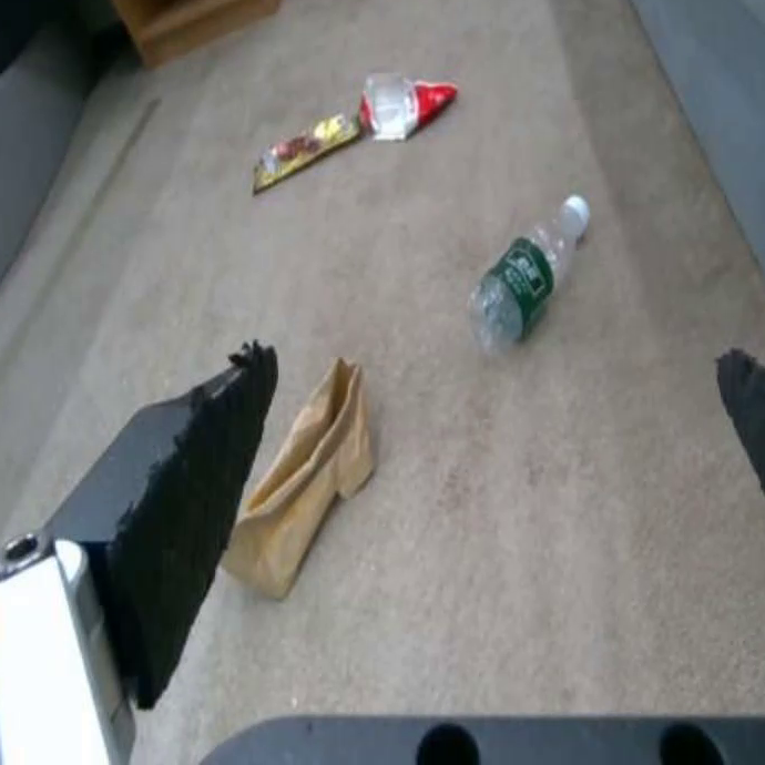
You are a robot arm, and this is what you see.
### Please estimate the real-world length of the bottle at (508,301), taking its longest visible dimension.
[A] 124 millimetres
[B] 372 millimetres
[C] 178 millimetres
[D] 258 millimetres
C

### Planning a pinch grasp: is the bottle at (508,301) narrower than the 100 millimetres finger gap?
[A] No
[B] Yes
B

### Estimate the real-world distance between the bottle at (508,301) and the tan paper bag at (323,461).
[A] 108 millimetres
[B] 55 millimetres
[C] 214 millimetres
C

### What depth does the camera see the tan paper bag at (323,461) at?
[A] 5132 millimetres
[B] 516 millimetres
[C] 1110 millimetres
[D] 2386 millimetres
B

